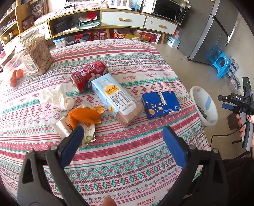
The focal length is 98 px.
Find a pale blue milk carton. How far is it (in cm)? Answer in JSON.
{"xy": [114, 98], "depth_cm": 18.6}
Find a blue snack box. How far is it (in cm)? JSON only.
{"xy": [160, 104], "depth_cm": 21.0}
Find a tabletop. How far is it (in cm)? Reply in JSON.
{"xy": [127, 158], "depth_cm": 16.5}
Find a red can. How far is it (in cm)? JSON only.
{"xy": [89, 76], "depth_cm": 20.1}
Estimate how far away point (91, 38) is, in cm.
91.2
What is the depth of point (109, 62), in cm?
29.4
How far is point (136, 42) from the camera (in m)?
0.40
